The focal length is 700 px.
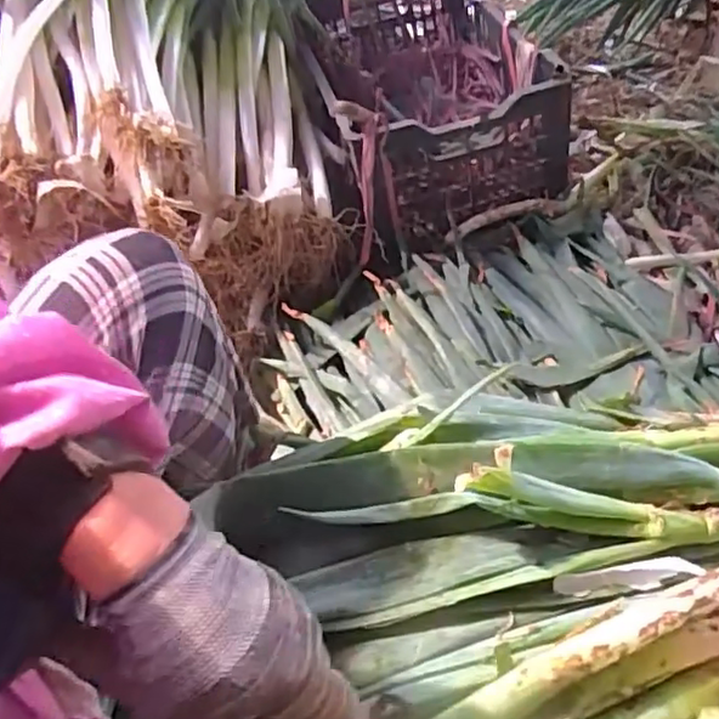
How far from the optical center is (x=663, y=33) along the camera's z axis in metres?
1.399

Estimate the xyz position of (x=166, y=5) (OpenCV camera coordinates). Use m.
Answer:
(-0.267, -0.503, 1.004)

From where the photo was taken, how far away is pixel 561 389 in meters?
0.826

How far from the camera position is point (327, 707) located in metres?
0.346

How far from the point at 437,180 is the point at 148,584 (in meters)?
0.833

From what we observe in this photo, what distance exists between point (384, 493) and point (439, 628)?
0.107 metres

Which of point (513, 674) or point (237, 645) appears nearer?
point (237, 645)

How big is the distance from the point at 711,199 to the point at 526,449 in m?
0.685

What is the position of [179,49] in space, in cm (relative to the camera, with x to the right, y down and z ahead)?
(-25.3, -44.7, 102.1)

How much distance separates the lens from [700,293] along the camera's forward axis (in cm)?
95.0

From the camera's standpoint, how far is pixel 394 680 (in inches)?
20.20

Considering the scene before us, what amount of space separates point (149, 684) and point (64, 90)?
0.842m

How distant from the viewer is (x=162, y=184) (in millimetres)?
914

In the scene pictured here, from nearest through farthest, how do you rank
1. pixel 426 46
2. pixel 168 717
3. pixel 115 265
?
pixel 168 717 → pixel 115 265 → pixel 426 46

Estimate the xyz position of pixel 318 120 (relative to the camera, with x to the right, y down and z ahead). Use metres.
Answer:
(-0.063, -0.394, 1.144)

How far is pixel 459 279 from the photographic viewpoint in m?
0.981

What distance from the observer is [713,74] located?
120.6 centimetres

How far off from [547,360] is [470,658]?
435mm

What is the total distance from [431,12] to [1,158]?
31.41 inches

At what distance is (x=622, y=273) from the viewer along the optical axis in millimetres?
947

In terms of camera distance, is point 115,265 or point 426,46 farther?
point 426,46

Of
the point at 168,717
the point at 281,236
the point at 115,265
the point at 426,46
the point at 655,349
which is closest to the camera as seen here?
the point at 168,717
